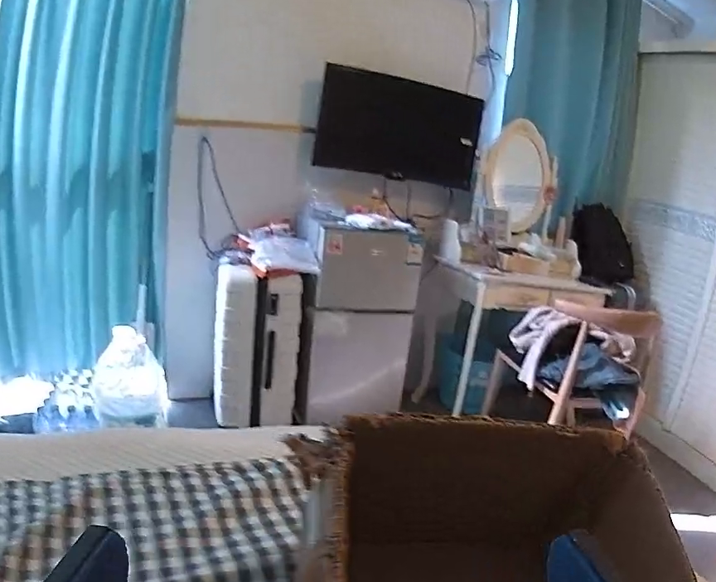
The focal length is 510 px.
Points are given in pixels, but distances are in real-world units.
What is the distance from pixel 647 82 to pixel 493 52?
95.3cm

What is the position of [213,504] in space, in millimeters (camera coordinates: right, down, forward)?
(-121, 175, 387)

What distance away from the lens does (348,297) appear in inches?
70.38

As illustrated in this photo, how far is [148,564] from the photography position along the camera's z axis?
11.96 inches

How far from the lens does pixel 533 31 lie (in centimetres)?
211.7

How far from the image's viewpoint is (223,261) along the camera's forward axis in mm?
1771

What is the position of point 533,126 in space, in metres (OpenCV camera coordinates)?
(0.804, -0.787, 2.201)

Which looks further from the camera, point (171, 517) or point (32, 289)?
point (32, 289)

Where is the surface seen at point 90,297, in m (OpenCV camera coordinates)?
(-1.082, -0.011, 1.891)

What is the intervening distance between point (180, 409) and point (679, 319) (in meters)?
2.340

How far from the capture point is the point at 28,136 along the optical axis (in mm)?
1659

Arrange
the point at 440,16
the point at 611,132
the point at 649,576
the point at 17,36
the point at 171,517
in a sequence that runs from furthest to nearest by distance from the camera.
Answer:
the point at 611,132 → the point at 440,16 → the point at 17,36 → the point at 171,517 → the point at 649,576

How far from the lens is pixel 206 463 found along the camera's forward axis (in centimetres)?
44.5

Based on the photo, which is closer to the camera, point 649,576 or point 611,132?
point 649,576

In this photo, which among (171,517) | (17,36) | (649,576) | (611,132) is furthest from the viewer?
(611,132)

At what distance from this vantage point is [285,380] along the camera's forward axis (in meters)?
1.757

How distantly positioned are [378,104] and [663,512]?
191.6cm

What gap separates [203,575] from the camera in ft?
0.982

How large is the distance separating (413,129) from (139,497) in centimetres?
192.0

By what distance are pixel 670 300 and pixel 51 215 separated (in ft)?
9.213

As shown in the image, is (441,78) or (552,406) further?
(441,78)

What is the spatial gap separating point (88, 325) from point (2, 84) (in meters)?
1.097

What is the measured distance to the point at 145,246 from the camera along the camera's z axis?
1.919 meters
